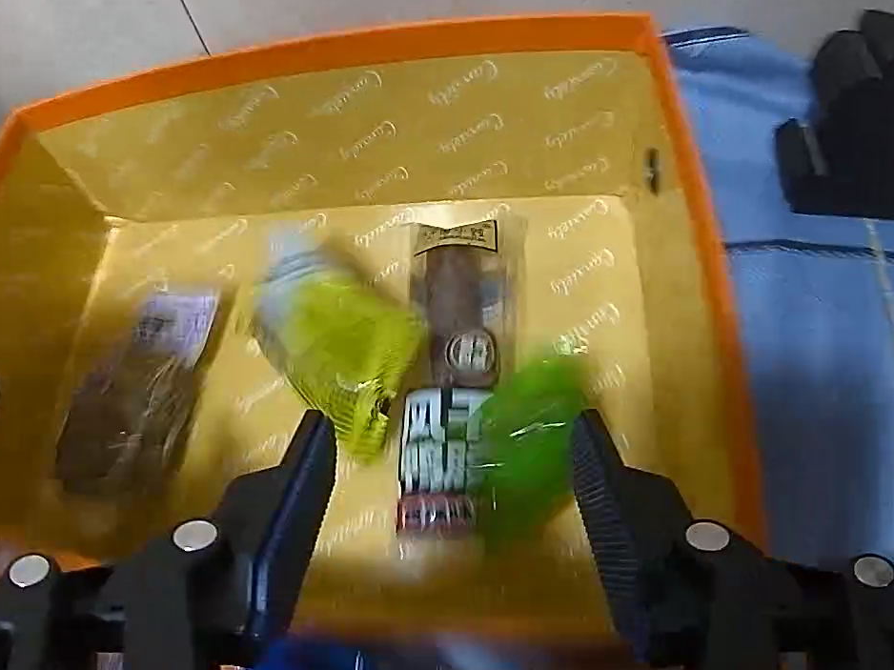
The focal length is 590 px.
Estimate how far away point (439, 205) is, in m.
0.316
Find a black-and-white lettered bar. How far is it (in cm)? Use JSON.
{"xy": [437, 463], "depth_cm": 22.6}
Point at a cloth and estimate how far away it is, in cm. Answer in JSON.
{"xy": [862, 351], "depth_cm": 23.4}
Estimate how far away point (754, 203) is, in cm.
28.6
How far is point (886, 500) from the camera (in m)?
0.195
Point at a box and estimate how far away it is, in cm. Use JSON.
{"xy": [700, 235], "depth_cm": 16.5}
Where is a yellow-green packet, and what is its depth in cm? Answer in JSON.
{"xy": [347, 359], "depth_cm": 24.7}
